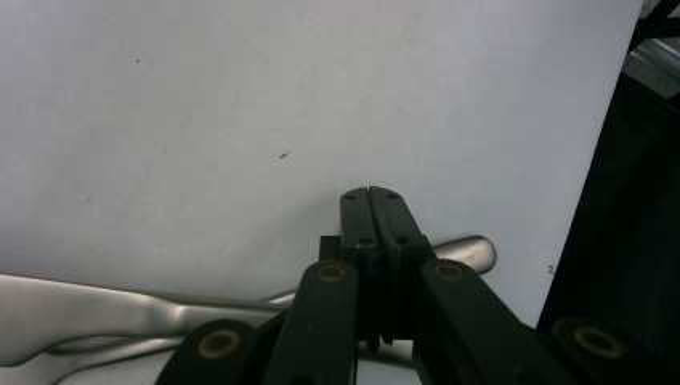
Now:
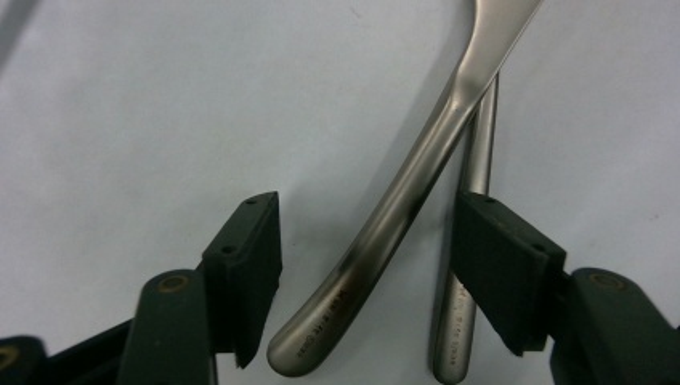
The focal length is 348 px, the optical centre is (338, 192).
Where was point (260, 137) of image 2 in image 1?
out of view
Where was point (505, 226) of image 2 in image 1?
on the gripper
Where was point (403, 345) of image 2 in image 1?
out of view
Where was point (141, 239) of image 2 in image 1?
out of view
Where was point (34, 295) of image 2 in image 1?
out of view
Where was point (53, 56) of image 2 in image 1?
out of view
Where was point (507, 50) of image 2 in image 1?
out of view
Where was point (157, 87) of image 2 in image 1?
out of view
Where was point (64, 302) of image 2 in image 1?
out of view
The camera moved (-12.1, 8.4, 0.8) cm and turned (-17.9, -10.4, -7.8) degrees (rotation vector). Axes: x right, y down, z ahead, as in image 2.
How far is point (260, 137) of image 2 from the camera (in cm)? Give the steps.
In image 1: out of view, so can't triangulate
Estimated depth ≈ 11.2 cm
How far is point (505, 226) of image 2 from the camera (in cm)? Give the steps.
In image 1: it moves with the camera, so can't triangulate
Estimated depth ≈ 7.6 cm
